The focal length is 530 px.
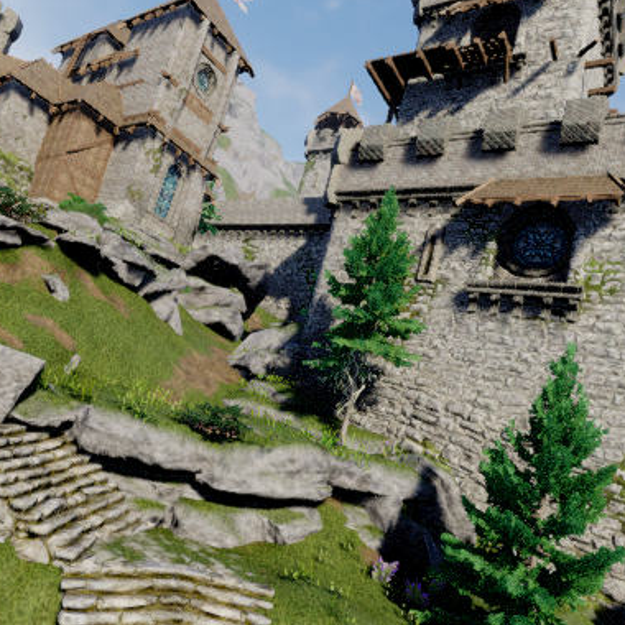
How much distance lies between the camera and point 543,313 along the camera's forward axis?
21.0 meters

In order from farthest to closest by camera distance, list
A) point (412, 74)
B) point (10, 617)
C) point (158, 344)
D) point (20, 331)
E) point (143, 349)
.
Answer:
point (412, 74) → point (158, 344) → point (143, 349) → point (20, 331) → point (10, 617)

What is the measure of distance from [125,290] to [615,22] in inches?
1330

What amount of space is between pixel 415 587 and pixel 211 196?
112 ft

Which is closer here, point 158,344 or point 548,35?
point 158,344

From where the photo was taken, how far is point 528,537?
37.4ft

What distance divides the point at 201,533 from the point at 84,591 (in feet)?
13.5

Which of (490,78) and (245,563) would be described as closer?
(245,563)

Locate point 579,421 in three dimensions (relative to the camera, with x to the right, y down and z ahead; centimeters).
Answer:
(597, 252, 1247)

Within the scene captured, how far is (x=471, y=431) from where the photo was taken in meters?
20.5

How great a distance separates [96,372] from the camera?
1729cm

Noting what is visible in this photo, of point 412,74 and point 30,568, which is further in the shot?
point 412,74

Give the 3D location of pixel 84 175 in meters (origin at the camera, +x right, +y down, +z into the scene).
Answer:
(-14.62, -8.67, 32.62)

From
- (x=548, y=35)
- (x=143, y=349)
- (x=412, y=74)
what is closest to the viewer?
(x=143, y=349)

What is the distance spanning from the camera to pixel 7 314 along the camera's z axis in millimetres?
15381

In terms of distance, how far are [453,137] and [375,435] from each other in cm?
1408

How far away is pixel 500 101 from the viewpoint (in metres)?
31.5

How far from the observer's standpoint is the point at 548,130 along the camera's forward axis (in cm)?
2309

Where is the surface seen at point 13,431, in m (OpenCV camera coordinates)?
(-7.13, 2.84, 11.76)

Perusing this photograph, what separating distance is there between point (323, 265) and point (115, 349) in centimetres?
1187

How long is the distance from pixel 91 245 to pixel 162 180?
14.9 metres

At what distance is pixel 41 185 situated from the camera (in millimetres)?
31452

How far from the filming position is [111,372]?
702 inches
